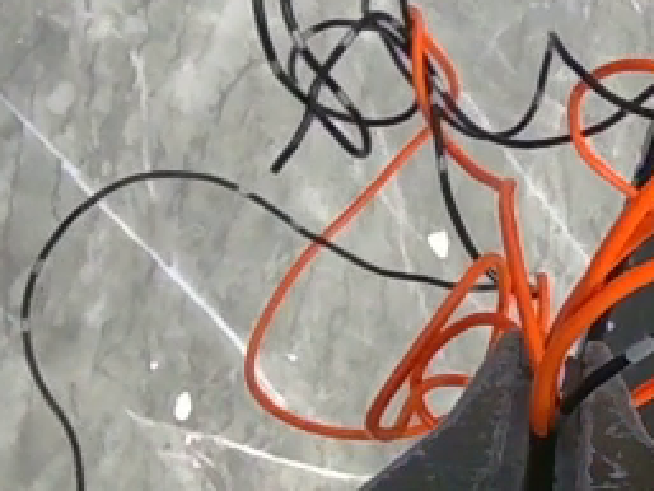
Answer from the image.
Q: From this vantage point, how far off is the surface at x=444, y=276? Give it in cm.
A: 40.3 centimeters
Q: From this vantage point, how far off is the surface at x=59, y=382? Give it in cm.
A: 34.3 centimeters
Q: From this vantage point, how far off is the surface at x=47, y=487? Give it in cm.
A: 33.9 centimeters
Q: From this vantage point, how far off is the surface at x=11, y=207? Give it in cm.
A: 34.3 centimeters
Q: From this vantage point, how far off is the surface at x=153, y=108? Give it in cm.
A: 36.4 centimeters
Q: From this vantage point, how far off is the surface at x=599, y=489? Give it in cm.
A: 8.9 centimeters
